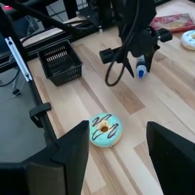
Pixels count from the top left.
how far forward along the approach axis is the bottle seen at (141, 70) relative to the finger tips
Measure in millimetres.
397

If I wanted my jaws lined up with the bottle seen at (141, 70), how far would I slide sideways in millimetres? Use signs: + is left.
-99

